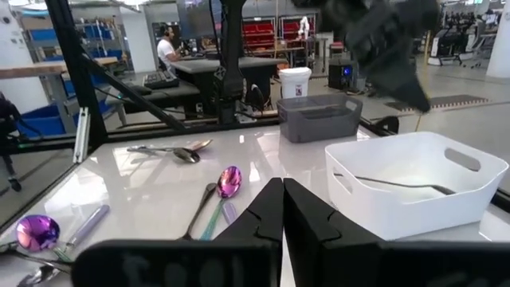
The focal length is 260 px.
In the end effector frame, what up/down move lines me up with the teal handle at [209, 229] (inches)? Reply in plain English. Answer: Estimate: 7.1 inches down.
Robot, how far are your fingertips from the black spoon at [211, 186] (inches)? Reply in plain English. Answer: My estimate: 14.5 inches.
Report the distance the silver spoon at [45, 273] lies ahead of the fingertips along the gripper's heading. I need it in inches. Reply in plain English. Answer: About 5.1 inches.
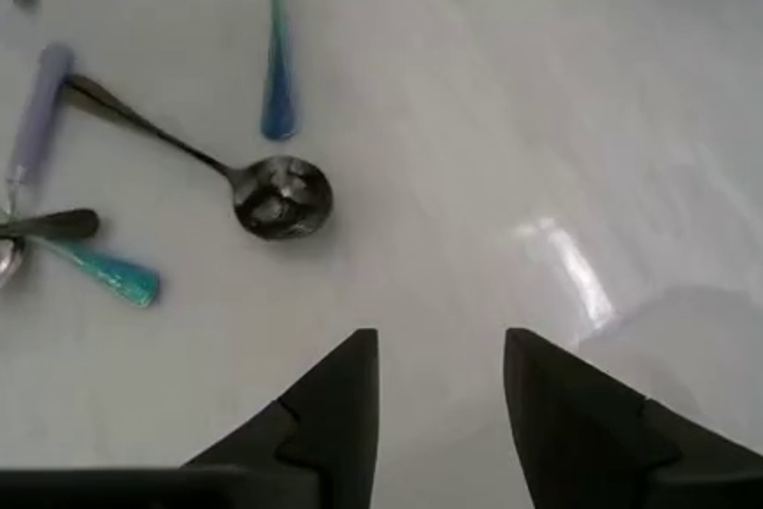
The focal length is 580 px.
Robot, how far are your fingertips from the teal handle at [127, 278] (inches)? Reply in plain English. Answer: My estimate: 9.3 inches.
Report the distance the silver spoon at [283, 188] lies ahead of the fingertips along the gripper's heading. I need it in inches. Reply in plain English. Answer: About 6.3 inches.
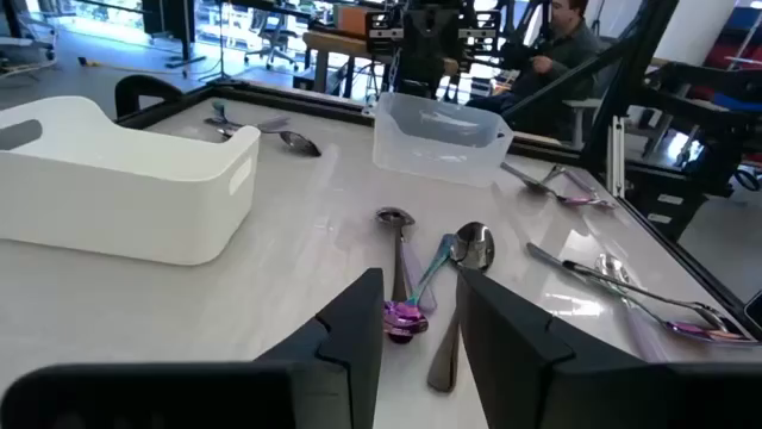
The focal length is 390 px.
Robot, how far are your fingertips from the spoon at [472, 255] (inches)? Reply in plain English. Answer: My estimate: 12.1 inches.
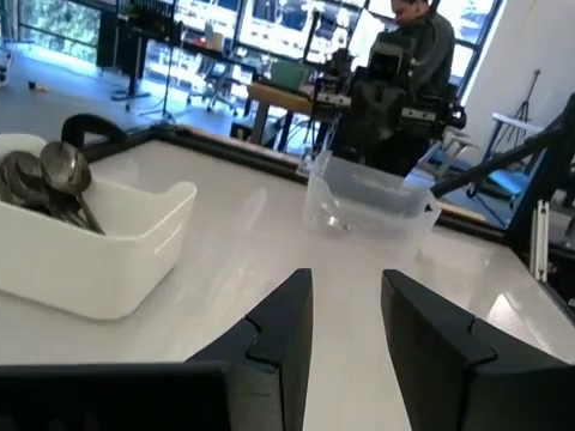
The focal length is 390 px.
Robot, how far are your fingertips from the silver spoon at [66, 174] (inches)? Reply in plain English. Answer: My estimate: 14.8 inches.
